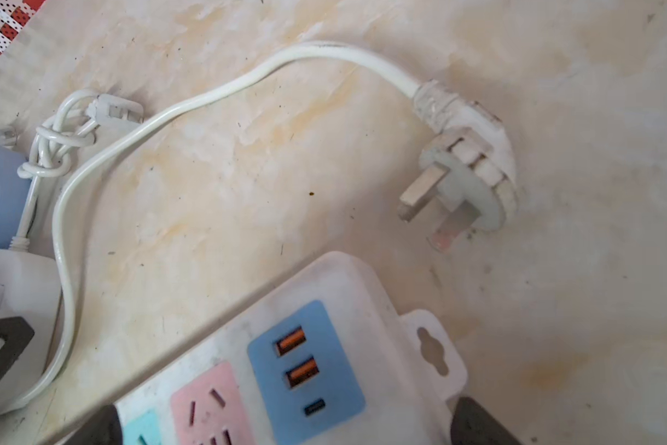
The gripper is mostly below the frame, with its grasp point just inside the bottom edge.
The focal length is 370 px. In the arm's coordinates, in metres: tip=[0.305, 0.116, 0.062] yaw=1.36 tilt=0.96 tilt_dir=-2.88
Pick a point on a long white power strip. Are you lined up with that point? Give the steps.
Long white power strip: at (287, 434)
Where the gripper would land if it went straight down: (303, 420)
Error right in the picture ≈ -0.005 m
Error up in the picture ≈ -0.003 m
Picture right, in the arm's axes = (cos(yaw), sin(yaw)) = (cos(1.36), sin(1.36)) = (0.209, 0.978)
Picture up, in the arm's axes = (-sin(yaw), cos(yaw)) = (-0.978, 0.209)
Move = error right × picture right + error up × picture up = -0.005 × (0.209, 0.978) + (-0.003) × (-0.978, 0.209) = (0.002, -0.006) m
Goal = tip + move = (0.305, 0.116) + (0.002, -0.006) = (0.307, 0.110) m
Length of the move = √(0.002² + (-0.006)²) = 0.006 m
Lined up (within 0.02 m)? 0.006 < 0.02, so yes
